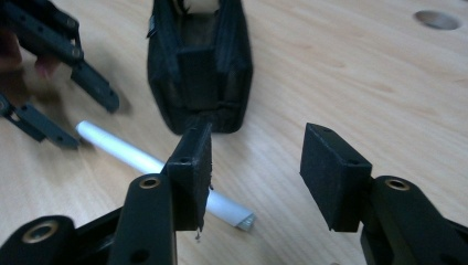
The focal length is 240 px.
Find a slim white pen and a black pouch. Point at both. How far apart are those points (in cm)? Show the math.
Slim white pen: pixel (223, 207), depth ≈ 14.0 cm
Black pouch: pixel (200, 69), depth ≈ 11.8 cm
Offset across the image ≈ 7.6 cm
Depth offset = 14.0 − 11.8 = 2.2 cm
Total distance = √(offset across the image² + depth offset²) = √(7.6² + 2.2²) = 7.9 cm
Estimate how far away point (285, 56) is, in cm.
24.7
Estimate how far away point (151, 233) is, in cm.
5.1
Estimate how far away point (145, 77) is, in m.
0.228
